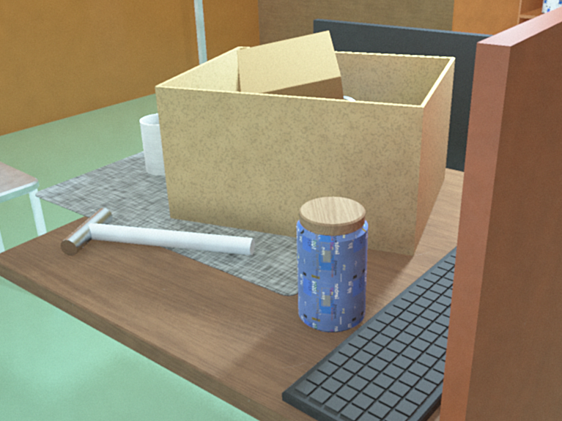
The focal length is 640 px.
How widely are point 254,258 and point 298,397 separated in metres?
0.311

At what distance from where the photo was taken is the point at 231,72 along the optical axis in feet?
3.876

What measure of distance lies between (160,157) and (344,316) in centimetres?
59.3

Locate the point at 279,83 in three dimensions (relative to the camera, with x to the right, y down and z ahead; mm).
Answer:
(-2, -197, 985)

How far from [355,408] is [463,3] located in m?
1.937

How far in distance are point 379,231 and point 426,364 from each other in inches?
10.94

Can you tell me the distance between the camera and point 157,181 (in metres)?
1.197

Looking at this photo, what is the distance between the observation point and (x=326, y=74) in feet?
3.208

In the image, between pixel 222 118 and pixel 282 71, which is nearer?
pixel 222 118

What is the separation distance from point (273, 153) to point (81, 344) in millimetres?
1359

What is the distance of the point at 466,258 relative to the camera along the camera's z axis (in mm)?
432

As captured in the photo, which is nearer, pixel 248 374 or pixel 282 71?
pixel 248 374

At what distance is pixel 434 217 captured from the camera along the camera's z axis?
1.030 metres

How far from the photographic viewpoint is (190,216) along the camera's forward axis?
1.036 m

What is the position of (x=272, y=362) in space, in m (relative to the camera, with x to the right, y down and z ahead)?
(-0.009, 0.170, 0.715)

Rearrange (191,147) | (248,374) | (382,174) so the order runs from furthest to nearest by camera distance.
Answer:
(191,147) > (382,174) > (248,374)

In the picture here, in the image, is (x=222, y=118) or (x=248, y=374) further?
(x=222, y=118)

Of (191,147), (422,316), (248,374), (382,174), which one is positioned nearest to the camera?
(248,374)

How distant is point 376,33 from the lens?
1.374m

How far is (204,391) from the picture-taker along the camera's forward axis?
1.815 m

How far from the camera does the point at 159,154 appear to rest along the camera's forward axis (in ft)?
3.946

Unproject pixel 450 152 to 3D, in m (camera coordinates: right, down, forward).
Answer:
(0.363, -0.124, 1.367)

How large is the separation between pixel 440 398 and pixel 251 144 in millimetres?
460
